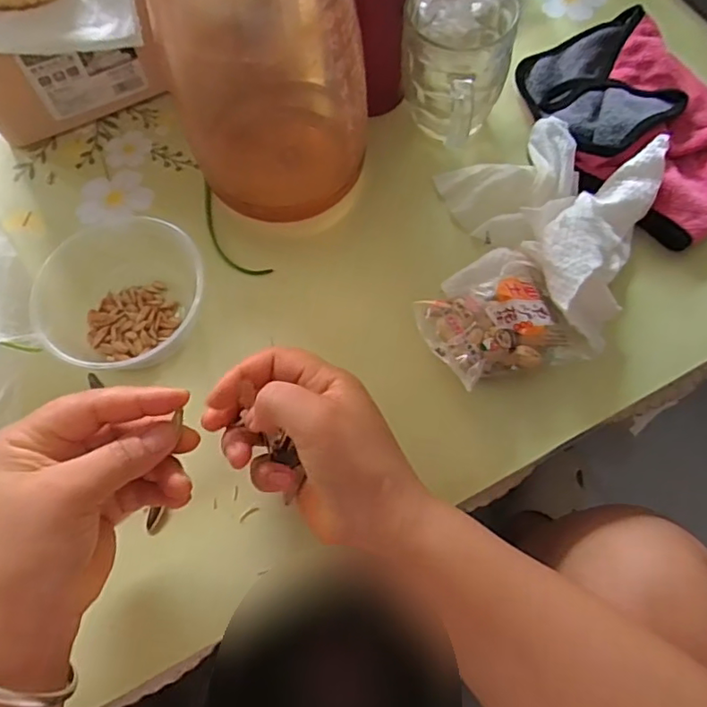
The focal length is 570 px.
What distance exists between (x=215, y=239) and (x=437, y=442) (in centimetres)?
21.7

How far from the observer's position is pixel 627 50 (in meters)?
0.45

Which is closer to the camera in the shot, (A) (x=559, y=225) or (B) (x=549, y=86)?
(A) (x=559, y=225)

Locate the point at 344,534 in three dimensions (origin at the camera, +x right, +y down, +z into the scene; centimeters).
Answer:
(-0.4, 8.7, 27.3)

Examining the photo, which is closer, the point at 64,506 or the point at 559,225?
the point at 64,506

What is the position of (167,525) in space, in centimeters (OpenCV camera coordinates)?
(-11.2, 10.4, 34.4)

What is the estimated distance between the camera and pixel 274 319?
0.40m

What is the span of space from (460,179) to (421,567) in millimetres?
285

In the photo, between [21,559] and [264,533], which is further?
[264,533]

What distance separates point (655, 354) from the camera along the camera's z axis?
0.37m

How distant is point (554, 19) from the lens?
1.635 ft

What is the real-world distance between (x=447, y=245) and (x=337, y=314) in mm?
94

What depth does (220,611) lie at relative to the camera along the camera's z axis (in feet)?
1.08

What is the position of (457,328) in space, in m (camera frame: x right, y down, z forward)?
(0.066, -0.016, 0.361)

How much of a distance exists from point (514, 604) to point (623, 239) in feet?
0.87

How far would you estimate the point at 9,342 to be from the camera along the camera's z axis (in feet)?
1.17

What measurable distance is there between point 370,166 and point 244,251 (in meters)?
0.12

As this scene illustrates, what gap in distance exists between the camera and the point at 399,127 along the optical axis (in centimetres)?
46.1

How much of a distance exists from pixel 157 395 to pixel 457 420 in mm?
185

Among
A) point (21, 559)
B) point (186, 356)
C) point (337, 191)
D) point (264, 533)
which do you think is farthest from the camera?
point (337, 191)

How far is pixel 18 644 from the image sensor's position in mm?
241

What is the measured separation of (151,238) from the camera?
414 mm

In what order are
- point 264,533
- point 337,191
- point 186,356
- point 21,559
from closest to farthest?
point 21,559
point 264,533
point 186,356
point 337,191
